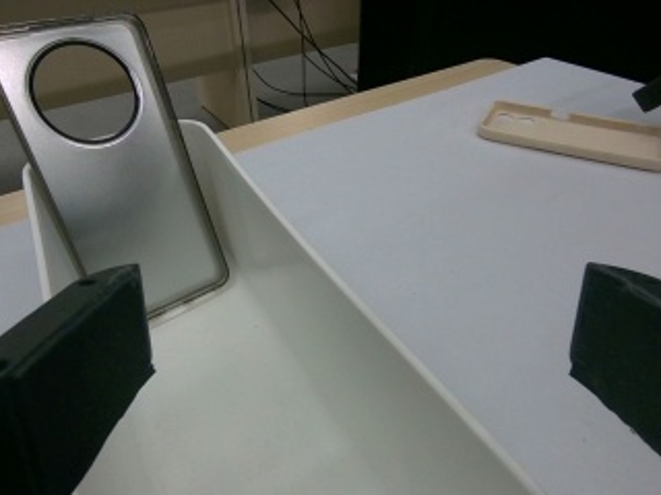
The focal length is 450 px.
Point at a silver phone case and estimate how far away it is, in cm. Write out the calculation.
Position in the image: (122, 188)
Opposite edges: (44, 185), (178, 126)
Apparent span = √((178 - 44)² + (185 - 126)²) = 146 px
True span ≈ 7.8 cm
Distance = focal length × true span / apparent span = 450 × 7.8 / 146 = 24.0 cm
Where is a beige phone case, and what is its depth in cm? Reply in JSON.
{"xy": [624, 143], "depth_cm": 42.9}
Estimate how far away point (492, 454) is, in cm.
11.1
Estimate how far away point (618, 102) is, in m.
0.51
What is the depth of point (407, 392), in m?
0.14
